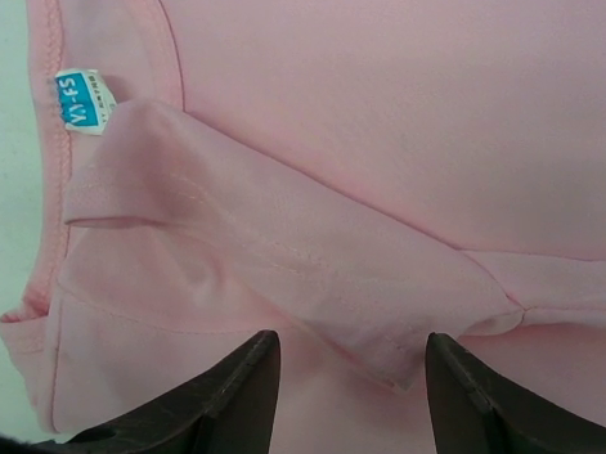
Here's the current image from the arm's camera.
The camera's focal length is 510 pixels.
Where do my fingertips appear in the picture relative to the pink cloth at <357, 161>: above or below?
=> Below.
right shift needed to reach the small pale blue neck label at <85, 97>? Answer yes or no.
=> No.
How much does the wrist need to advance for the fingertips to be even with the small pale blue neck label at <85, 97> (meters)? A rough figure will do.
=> 0.10
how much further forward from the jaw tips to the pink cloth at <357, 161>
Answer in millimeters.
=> 61
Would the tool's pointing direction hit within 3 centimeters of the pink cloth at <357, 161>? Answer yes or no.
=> Yes.
